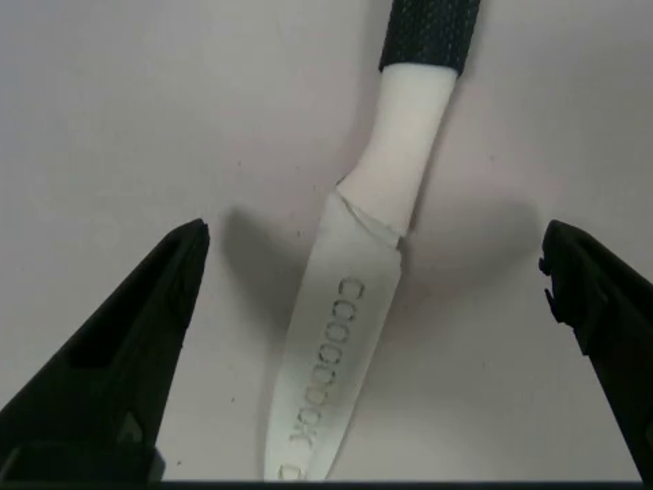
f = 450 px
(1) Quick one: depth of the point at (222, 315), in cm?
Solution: approx. 13.0 centimeters
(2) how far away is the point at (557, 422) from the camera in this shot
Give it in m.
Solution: approx. 0.126 meters
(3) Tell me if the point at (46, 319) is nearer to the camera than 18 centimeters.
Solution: yes
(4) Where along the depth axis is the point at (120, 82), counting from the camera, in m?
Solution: approx. 0.121 meters
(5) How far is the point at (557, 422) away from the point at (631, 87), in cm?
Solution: approx. 9.5 centimeters
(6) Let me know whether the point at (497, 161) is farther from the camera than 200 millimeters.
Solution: no
